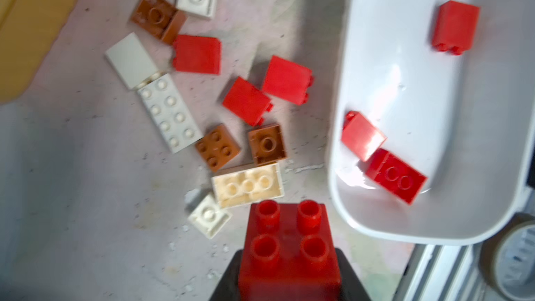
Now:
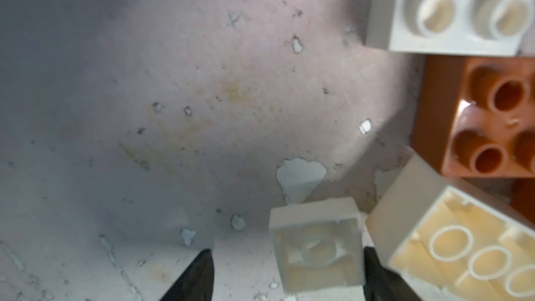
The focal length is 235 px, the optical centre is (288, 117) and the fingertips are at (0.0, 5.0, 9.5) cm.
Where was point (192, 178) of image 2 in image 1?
[161, 221]
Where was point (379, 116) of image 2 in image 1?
[200, 163]
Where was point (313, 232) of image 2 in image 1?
[202, 211]
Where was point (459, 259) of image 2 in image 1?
[239, 192]
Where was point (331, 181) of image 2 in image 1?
[202, 191]
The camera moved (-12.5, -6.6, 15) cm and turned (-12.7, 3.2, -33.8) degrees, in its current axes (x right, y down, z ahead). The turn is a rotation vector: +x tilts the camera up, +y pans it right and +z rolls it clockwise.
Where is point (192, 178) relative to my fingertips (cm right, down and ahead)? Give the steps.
Match in image 1: (161, 221)
Lens distortion: small, but non-square pixels can throw off triangulation
Depth ≈ 8.9 cm
Right of the camera ≈ -3.6 cm
Down from the camera ≈ 2.1 cm
From the fingertips = (right, down, depth) − fingertips = (-3.6, 2.1, 8.9) − (0.0, 5.0, 9.5) = (-3.6, -2.9, -0.6) cm
Between the fingers? no
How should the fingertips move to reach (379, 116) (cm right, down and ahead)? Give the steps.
Match in image 1: (200, 163)
Lens distortion: small
With the camera's turn undone = (200, 163) rotated by (12.7, -3.2, 33.8) degrees = (189, 52)
Shift in x = 189 − 379 = -190 px
Pixels from centre = 189 − 288 = -99 px
Depth = (focal length × move right − pixels from centre × move ahead) / shift = (235 × (-12.5) − (-99) × 15) / (-190) = (-2937.5 − (-1485)) / (-190) = -1452.5 / (-190) = 7.6 cm
Right of the camera = (x − centre x) × depth / focal length = (379 − 288) × 7.6 / 235 = 2.9 cm
Down from the camera = (y − centre y) × depth / focal length = (116 − 117) × 7.6 / 235 = 0.0 cm
From the fingertips = (right, down, depth) − fingertips = (2.9, 0.0, 7.6) − (0.0, 5.0, 9.5) = (2.9, -5.0, -1.9) cm
Between the fingers? no
